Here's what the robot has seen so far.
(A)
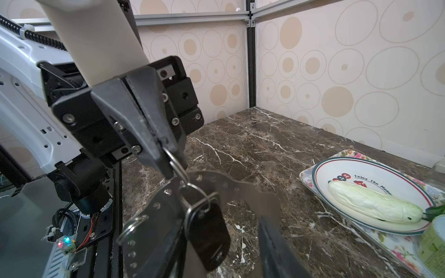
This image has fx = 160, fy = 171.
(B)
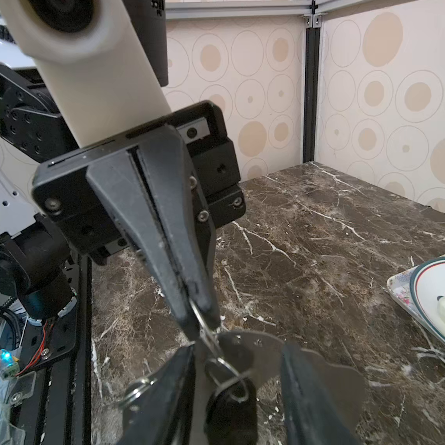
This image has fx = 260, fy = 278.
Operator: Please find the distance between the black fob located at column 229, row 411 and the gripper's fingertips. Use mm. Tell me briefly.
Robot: 15 mm, roughly.
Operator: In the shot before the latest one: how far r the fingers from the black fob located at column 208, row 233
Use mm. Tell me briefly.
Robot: I'd put it at 20 mm.
